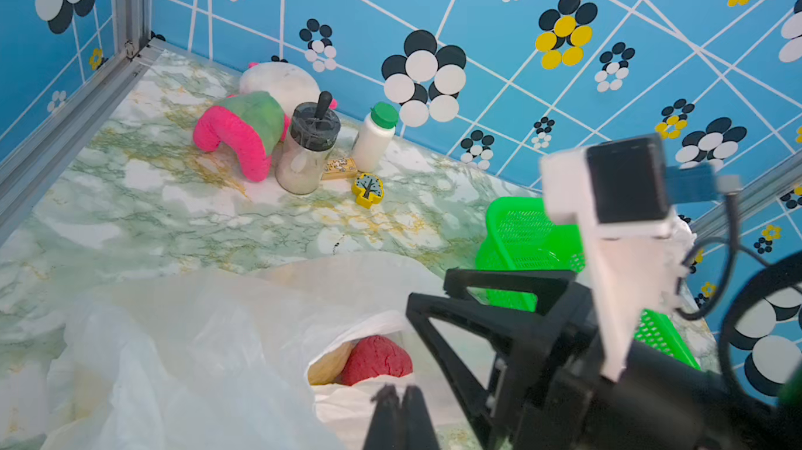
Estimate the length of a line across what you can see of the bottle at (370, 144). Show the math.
Actual size ≈ 10.9 cm
Endpoints: (358, 169), (390, 104)
Size in pixels = sqrt((390 - 358)^2 + (169 - 104)^2) = 72 px
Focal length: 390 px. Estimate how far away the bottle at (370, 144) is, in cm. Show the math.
Distance = focal length * actual size / size in pixels = 390 * 10.9 / 72 = 59.0 cm
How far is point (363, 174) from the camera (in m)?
0.622
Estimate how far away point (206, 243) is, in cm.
46.1
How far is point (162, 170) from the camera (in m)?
0.494
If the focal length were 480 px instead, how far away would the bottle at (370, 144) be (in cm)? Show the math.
Distance = focal length * actual size / size in pixels = 480 * 10.9 / 72 = 72.7 cm
